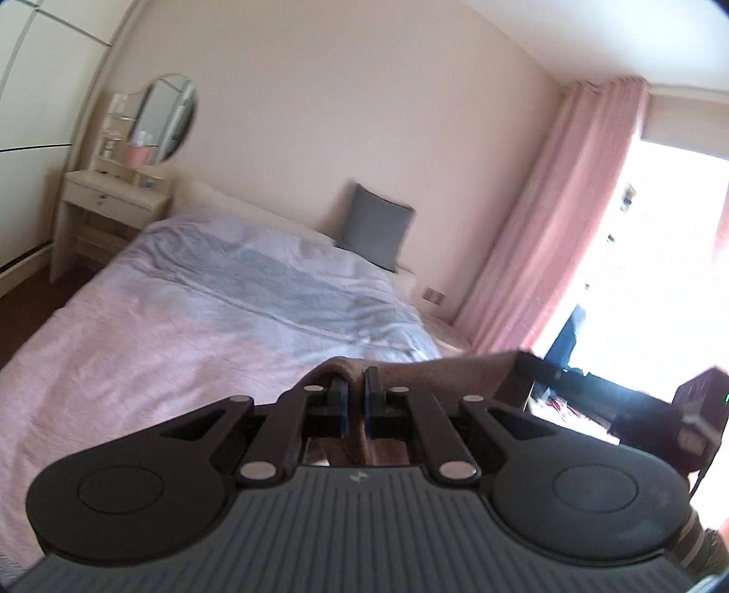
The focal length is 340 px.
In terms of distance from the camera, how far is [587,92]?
1645mm

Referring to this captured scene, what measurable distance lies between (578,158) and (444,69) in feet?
3.22

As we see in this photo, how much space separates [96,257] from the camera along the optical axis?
1.53 meters

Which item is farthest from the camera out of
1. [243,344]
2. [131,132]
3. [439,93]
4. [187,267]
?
[439,93]

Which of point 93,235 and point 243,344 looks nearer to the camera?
point 243,344

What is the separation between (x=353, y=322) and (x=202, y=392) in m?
0.84

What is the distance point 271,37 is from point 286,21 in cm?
12.9

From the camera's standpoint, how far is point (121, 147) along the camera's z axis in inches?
53.14

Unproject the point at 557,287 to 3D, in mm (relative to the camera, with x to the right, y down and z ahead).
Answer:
(1055, -42, 1606)

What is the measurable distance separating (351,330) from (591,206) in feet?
4.89

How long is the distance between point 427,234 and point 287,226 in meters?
0.89

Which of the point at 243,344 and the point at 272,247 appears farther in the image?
the point at 272,247

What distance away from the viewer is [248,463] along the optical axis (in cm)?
6.2

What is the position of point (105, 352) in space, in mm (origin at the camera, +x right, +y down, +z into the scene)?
(-581, 132, 608)

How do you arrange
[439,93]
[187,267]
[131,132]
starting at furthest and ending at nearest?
[439,93] → [131,132] → [187,267]

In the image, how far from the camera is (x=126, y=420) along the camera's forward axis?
502mm

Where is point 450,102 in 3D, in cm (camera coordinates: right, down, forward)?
(55.2, -117.2, 179.2)

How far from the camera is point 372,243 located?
1.90 m

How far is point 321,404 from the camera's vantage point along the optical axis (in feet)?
0.34

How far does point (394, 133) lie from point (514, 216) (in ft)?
3.25

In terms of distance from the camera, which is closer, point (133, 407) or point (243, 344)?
point (133, 407)

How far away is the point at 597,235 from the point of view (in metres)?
1.49

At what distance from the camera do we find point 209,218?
53.44 inches
